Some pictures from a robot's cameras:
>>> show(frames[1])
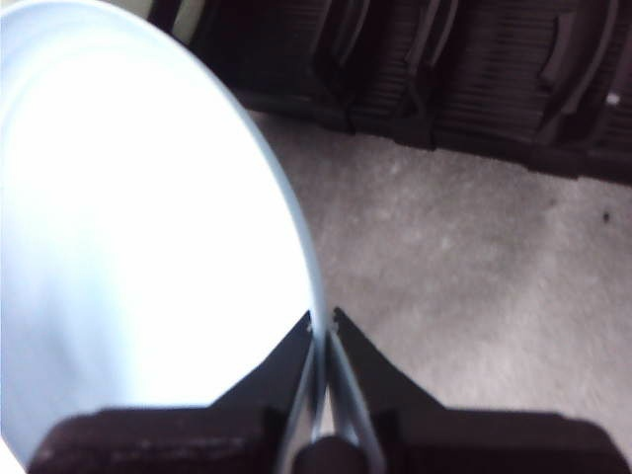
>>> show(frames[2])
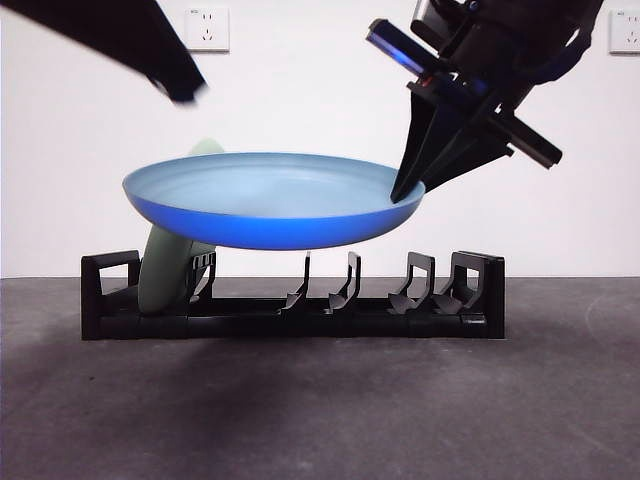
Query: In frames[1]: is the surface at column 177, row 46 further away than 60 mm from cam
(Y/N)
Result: Y
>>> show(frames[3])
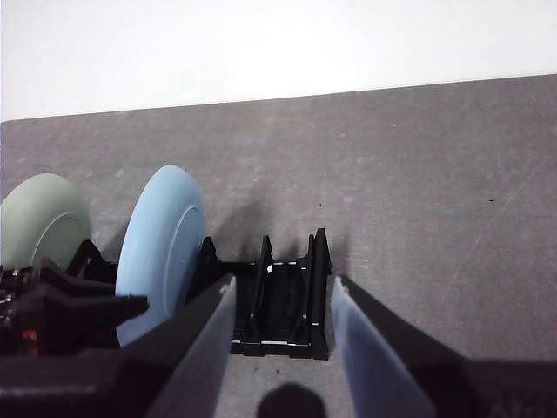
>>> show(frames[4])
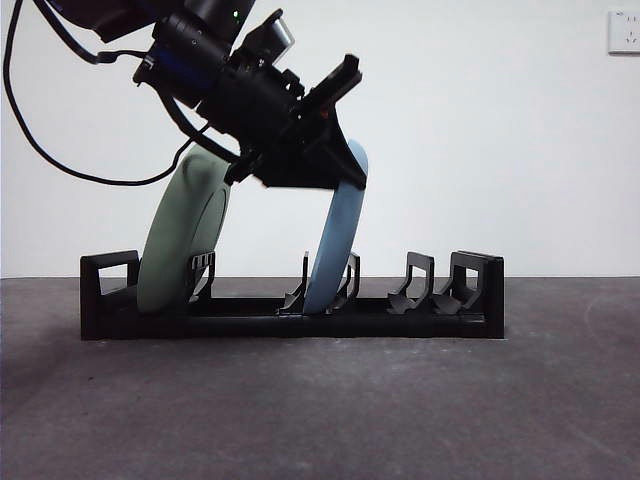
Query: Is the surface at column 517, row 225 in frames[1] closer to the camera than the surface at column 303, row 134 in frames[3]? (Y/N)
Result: Y
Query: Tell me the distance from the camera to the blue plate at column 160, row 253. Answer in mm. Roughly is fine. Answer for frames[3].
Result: 335 mm
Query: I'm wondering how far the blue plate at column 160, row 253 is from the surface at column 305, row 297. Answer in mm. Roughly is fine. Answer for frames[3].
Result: 144 mm
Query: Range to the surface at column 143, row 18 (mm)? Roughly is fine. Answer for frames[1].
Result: 258 mm
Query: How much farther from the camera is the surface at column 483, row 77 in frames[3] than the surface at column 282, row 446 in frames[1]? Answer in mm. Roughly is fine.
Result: 636 mm
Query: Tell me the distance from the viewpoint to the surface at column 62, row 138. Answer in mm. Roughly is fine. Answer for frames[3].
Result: 812 mm
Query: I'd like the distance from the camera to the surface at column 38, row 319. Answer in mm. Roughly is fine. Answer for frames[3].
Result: 261 mm
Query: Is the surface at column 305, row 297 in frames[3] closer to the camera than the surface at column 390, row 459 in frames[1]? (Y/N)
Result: N
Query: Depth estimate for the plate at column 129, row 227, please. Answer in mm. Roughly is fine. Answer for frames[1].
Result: 168 mm
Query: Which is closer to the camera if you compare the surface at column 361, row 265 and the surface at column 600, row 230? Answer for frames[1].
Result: the surface at column 600, row 230
